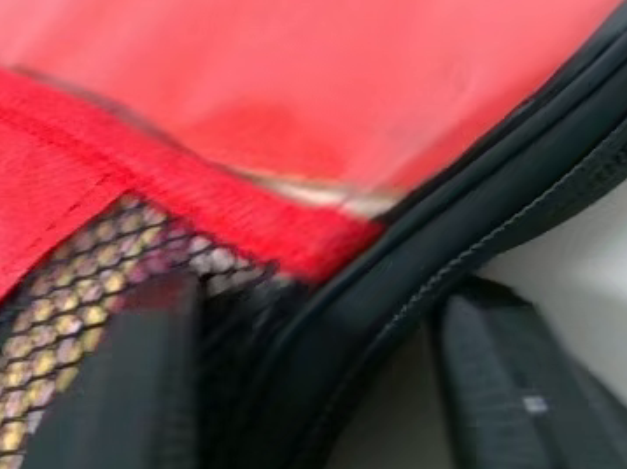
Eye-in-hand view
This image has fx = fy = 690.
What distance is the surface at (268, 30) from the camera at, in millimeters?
About 111 mm
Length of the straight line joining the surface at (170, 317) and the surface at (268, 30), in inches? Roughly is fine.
About 2 in
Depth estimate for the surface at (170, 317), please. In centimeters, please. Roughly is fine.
About 8 cm
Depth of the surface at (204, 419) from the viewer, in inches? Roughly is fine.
About 3 in
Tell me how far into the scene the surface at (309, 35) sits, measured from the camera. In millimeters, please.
About 108 mm
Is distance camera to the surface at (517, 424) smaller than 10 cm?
Yes
